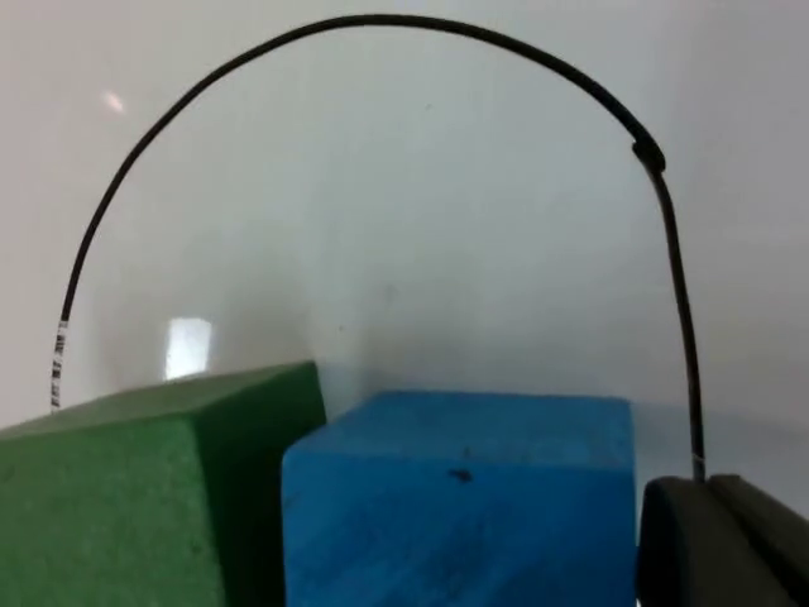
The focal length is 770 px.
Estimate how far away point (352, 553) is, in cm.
11.1
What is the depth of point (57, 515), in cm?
12.6
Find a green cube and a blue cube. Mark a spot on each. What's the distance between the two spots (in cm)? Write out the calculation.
Green cube: pixel (142, 493), depth: about 12.1 cm
Blue cube: pixel (431, 498), depth: about 10.8 cm
Gap across the image: about 4.5 cm
Depth gap = 12.1 - 10.8 = 1.3 cm
Straight-line distance = sqrt(gap across the image^2 + depth gap^2) = sqrt(4.5^2 + 1.3^2) = 4.7 cm
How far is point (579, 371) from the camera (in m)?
0.155
